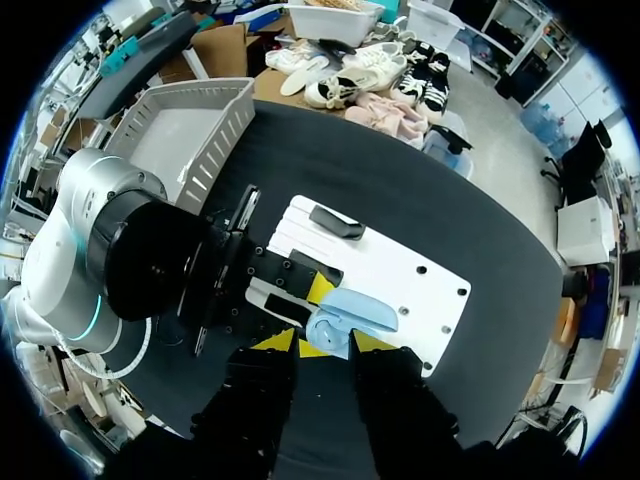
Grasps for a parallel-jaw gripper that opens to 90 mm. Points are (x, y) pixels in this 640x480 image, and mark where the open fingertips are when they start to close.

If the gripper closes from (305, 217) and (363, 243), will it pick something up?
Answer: Yes

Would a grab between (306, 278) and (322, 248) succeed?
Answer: No

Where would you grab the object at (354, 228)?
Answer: [[328, 241], [342, 213]]

